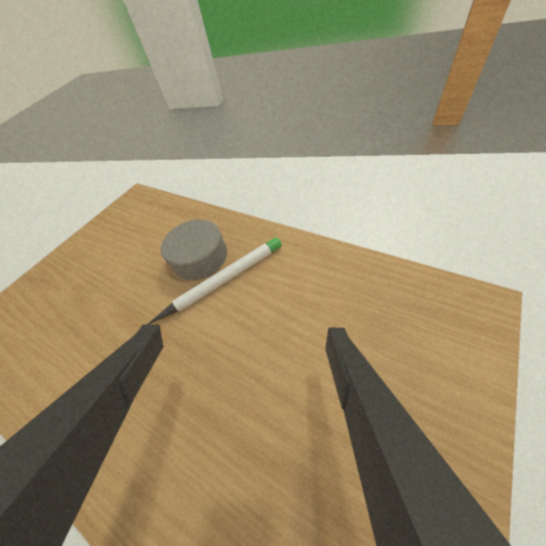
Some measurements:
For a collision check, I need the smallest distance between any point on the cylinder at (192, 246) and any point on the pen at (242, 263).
Approx. 0.7 centimetres.

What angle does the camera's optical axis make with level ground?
Approx. 53°.

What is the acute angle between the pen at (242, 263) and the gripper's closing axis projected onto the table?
Approx. 36°.

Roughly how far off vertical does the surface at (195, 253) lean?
Approx. 90°.

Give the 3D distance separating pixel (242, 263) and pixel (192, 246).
Approx. 4.0 centimetres.

